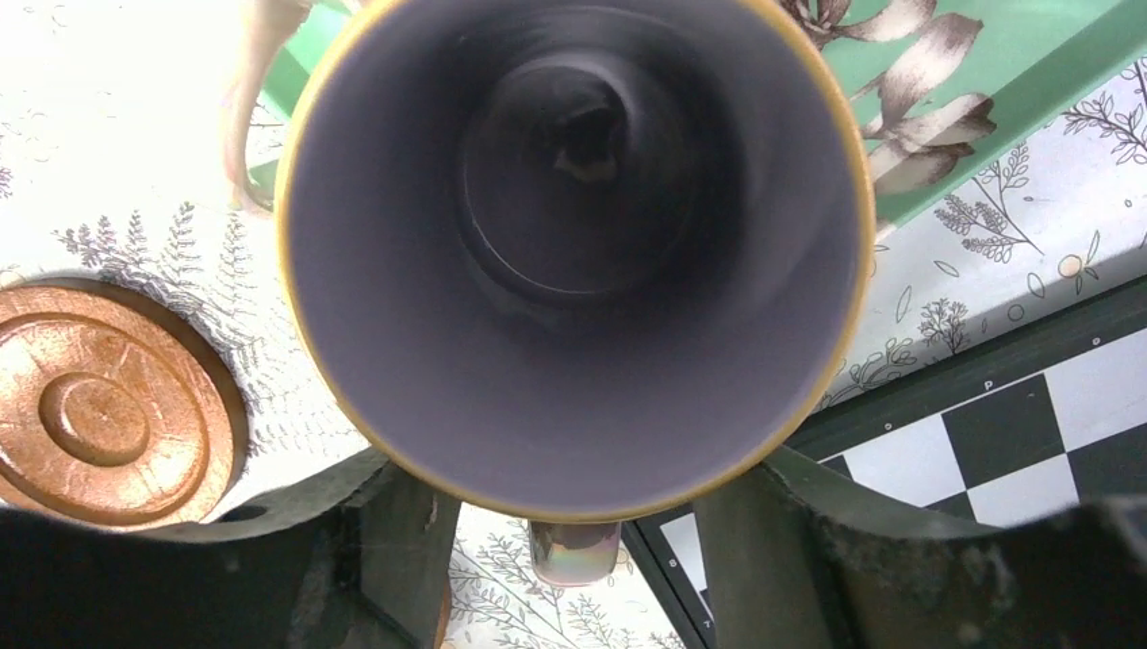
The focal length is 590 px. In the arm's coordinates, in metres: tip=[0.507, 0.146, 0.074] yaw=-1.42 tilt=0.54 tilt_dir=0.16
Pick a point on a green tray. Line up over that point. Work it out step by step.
Green tray: pixel (962, 70)
Where the gripper would land: (578, 319)
Offset right in the image ~ 0.120 m
Offset up in the image ~ 0.083 m
Image right, in the arm's axes = (cos(yaw), sin(yaw)) = (cos(-1.42), sin(-1.42)) = (0.150, -0.989)
Image up, in the arm's axes = (-sin(yaw), cos(yaw)) = (0.989, 0.150)
Move = offset right * image right + offset up * image up = 0.120 * (0.150, -0.989) + 0.083 * (0.989, 0.150) = (0.100, -0.106) m
Goal = tip + move = (0.507, 0.146) + (0.100, -0.106) = (0.607, 0.040) m
Distance to move = sqrt(0.100**2 + (-0.106)**2) = 0.146 m
Lined up already (within 0.02 m)? 0.146 >= 0.02, so no
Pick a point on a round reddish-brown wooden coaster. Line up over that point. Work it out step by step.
Round reddish-brown wooden coaster: pixel (121, 398)
Where the gripper would land: (578, 319)
Offset right in the image ~ -0.177 m
Offset up in the image ~ -0.031 m
Image right, in the arm's axes = (cos(yaw), sin(yaw)) = (cos(-1.42), sin(-1.42)) = (0.150, -0.989)
Image up, in the arm's axes = (-sin(yaw), cos(yaw)) = (0.989, 0.150)
Move = offset right * image right + offset up * image up = -0.177 * (0.150, -0.989) + (-0.031) * (0.989, 0.150) = (-0.057, 0.170) m
Goal = tip + move = (0.507, 0.146) + (-0.057, 0.170) = (0.450, 0.316) m
Distance to move = sqrt((-0.057)**2 + 0.170**2) = 0.179 m
Lined up already (within 0.02 m)? 0.179 >= 0.02, so no
